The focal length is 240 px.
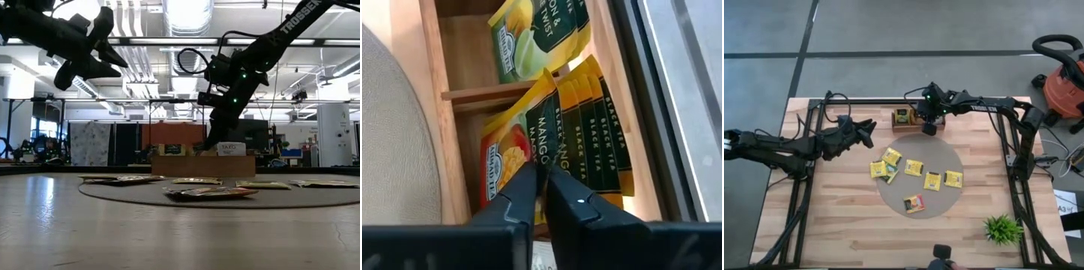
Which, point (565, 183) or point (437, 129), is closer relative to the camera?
point (565, 183)

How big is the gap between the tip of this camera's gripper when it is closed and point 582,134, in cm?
2.6

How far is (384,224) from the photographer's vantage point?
14.4 cm

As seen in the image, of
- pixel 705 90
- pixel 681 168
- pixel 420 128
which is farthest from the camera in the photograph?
pixel 705 90

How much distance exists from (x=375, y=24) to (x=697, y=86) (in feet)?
5.021

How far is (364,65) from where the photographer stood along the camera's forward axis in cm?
15.9

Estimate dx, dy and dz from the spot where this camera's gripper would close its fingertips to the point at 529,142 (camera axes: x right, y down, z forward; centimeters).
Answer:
(-0.6, -1.5, 0.5)

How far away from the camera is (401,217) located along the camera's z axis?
0.484 ft

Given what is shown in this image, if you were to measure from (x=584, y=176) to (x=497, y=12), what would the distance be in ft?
0.424

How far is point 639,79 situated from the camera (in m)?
0.206

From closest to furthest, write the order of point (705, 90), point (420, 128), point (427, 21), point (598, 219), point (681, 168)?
1. point (598, 219)
2. point (427, 21)
3. point (420, 128)
4. point (681, 168)
5. point (705, 90)

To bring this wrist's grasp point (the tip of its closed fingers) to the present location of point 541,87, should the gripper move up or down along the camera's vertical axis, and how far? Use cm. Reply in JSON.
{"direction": "up", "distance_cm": 4.1}

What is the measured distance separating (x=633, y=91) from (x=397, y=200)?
0.196 meters

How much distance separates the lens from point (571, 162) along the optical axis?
0.368 feet

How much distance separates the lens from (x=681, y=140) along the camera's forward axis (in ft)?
0.644

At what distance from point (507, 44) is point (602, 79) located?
77mm

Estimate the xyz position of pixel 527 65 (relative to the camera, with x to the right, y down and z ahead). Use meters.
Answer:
(-0.009, -0.041, 0.144)

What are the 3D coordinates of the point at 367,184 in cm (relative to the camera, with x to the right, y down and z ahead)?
(-11.2, 3.2, 14.6)

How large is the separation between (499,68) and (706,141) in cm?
142.2

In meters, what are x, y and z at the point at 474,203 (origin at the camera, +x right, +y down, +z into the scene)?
(-0.044, 0.045, 0.155)

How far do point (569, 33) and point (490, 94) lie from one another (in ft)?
0.168

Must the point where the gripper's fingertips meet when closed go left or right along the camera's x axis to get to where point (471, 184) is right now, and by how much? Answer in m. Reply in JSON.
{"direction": "left", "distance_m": 0.047}

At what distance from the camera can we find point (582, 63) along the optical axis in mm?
118

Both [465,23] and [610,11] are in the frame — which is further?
[610,11]

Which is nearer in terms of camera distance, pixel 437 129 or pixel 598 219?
pixel 598 219

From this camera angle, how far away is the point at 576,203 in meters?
0.070

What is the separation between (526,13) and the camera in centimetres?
14.4
